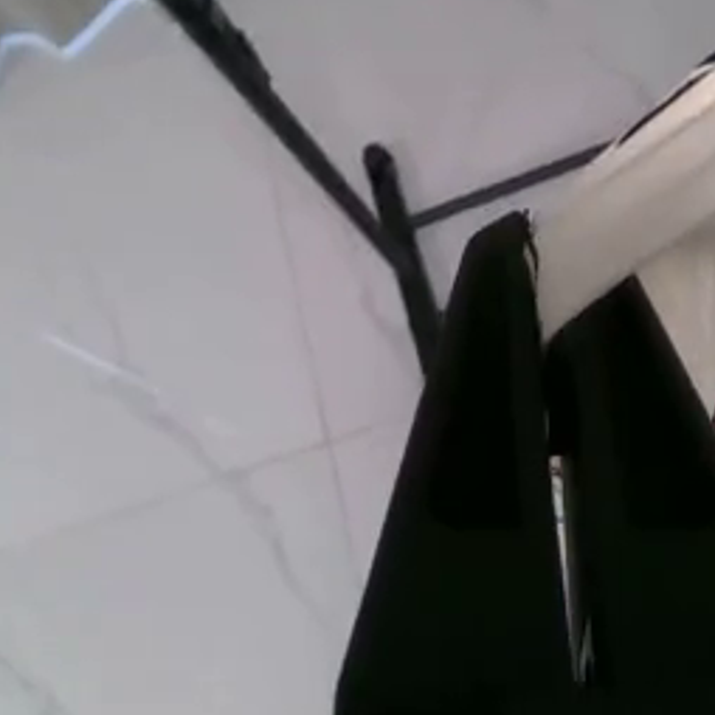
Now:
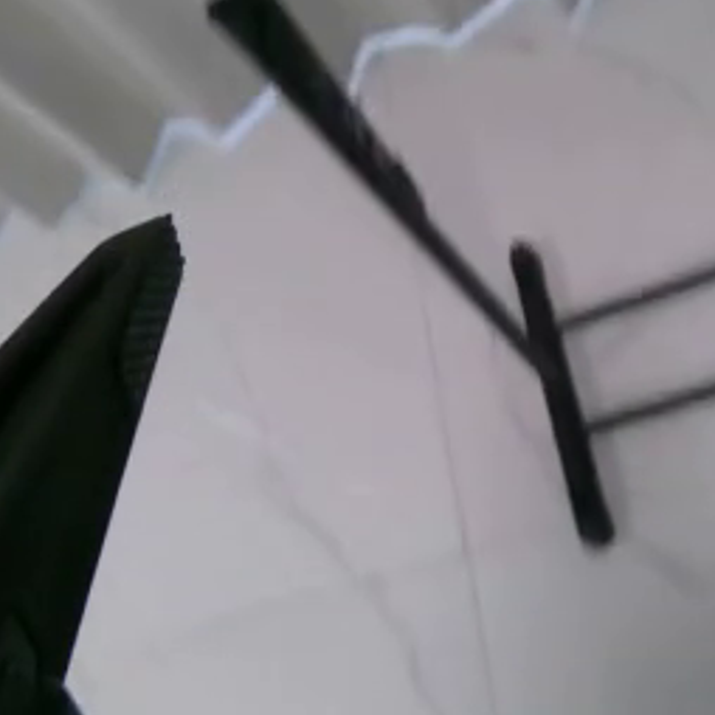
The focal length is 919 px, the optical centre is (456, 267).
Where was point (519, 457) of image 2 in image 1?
[378, 349]
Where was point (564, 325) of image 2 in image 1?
[417, 221]
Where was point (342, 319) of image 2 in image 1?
[198, 227]
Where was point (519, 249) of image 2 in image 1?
[373, 152]
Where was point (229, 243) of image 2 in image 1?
[77, 156]
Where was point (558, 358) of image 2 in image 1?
[412, 253]
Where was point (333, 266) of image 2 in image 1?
[187, 174]
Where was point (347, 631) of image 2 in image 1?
[213, 527]
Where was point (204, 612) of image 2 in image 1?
[64, 521]
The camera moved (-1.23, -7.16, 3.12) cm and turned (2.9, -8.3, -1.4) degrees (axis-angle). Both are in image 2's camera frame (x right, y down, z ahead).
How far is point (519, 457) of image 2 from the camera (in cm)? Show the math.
In image 1: (378, 349)
Lens distortion: small
Corrected for the turn = (378, 349) rotated by (-2.9, 8.3, 1.4) degrees = (509, 396)
Disparity in y = 396 - 457 = -61 px
Pixels from centre = 396 - 267 = 129 px
Depth = (focal length * move down - pixels from centre * move ahead) / disparity = (919 * (-7.16) - 129 * 3.12) / (-61) = (-6580.04 - 402.48) / (-61) = -6982.52 / (-61) = 114.5 cm
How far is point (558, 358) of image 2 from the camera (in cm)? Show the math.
In image 1: (412, 253)
Lens distortion: small
Corrected for the turn = (412, 253) rotated by (-2.9, 8.3, 1.4) degrees = (545, 300)
Disparity in y = 300 - 358 = -58 px
Pixels from centre = 300 - 267 = 33 px
Depth = (focal length * move down - pixels from centre * move ahead) / disparity = (919 * (-7.16) - 33 * 3.12) / (-58) = (-6580.04 - 102.96) / (-58) = -6683 / (-58) = 115.2 cm
